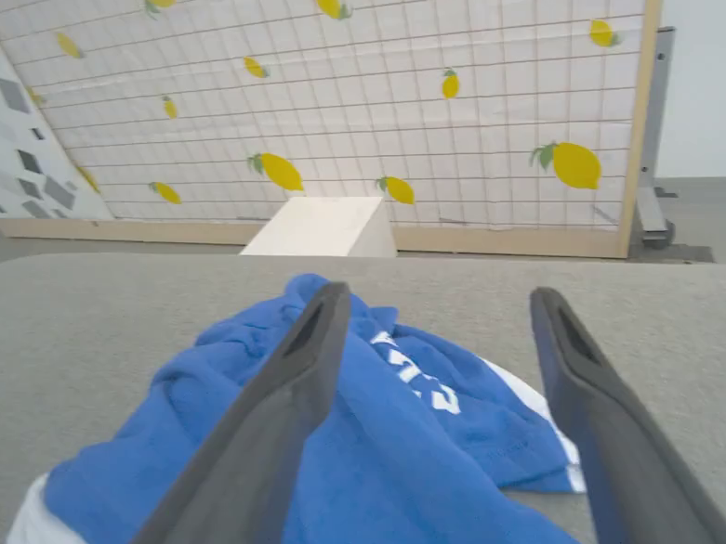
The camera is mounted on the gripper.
Prompt: How far away from the viewer does the spot at pixel (245, 156) sit?
Response: Around 990 millimetres

Prompt: What's the length of the vector from the spot at pixel (7, 118) to the spot at pixel (208, 273)?
Response: Around 1070 millimetres

Prompt: Which one is deeper in the image, the spot at pixel (269, 485) or the spot at pixel (219, 368)?
Response: The spot at pixel (219, 368)

Prompt: Of the spot at pixel (93, 182) and the spot at pixel (559, 457), which has the smaller depth?
Response: The spot at pixel (559, 457)

Prompt: Which object has the greater depth, the spot at pixel (208, 273) or the spot at pixel (7, 118)?
Response: The spot at pixel (7, 118)

